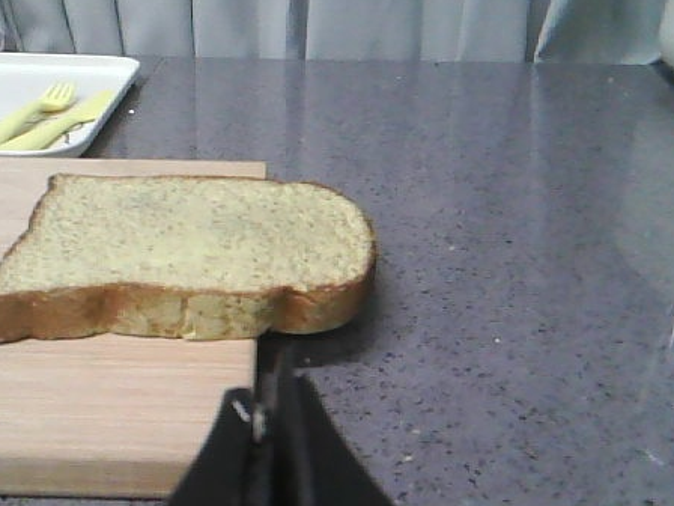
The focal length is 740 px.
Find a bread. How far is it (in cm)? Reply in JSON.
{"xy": [190, 256], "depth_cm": 27.6}
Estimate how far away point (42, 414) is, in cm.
22.0
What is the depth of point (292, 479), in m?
0.085
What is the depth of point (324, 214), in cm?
31.3
